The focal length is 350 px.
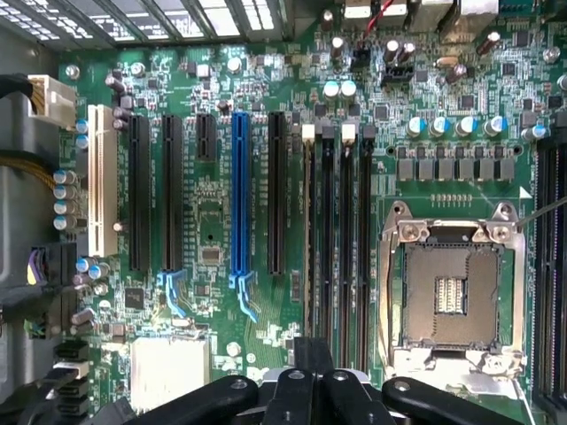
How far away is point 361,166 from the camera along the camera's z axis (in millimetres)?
192

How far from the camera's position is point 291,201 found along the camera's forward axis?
200 mm

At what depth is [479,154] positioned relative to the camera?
18.8cm

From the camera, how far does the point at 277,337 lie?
203 mm

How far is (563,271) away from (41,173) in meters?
0.30

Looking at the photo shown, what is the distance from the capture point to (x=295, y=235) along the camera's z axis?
20.0 cm

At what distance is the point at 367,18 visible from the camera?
180 millimetres

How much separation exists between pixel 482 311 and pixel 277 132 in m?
0.15

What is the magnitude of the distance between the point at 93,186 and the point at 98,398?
132 millimetres

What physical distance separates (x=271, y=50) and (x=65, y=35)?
11.6 cm

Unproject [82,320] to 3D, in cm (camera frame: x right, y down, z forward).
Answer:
(-11.9, 6.2, 20.6)

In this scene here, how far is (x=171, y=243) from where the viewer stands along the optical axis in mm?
202

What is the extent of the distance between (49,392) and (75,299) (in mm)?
52

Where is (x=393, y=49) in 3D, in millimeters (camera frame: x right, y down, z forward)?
(58, -88, 182)

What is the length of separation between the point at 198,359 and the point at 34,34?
0.20 m

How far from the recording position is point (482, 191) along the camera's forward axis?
18.9 centimetres

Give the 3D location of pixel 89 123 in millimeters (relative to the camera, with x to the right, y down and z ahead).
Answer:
(-109, -53, 195)

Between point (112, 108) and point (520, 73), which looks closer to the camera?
point (520, 73)

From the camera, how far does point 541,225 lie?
183 millimetres

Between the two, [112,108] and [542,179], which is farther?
[112,108]
